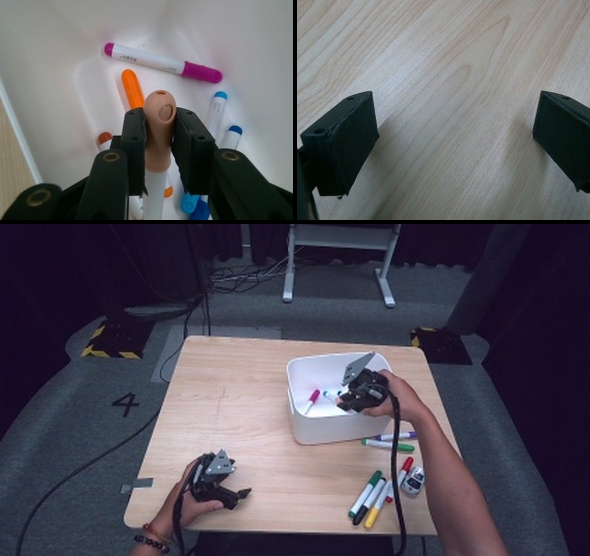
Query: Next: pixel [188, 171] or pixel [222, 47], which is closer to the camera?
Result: Pretty sure it's pixel [188, 171].
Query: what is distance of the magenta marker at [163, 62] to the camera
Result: Looks like 22.2 cm.
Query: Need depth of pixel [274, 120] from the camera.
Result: It's about 19.9 cm away.
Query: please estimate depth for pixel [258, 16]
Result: I'd estimate 16.8 cm.
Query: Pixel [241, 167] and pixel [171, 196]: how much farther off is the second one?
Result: 14.7 cm behind.
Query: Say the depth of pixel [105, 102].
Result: About 22.0 cm from the camera.
